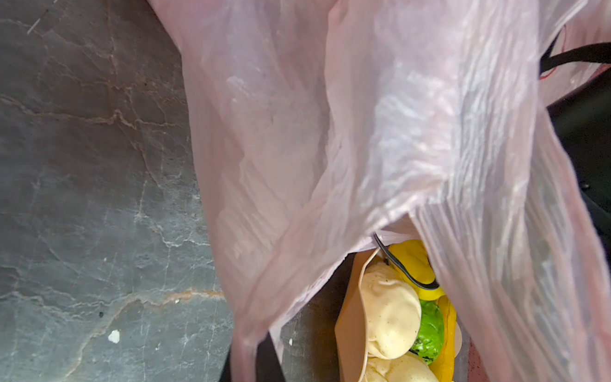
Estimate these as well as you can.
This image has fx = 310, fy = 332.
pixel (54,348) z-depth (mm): 132
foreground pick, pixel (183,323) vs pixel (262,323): pixel (262,323)
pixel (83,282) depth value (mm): 142
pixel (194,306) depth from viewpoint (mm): 195
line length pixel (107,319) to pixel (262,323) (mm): 112
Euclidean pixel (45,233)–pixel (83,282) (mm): 30
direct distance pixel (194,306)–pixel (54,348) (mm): 78
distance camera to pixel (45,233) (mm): 128
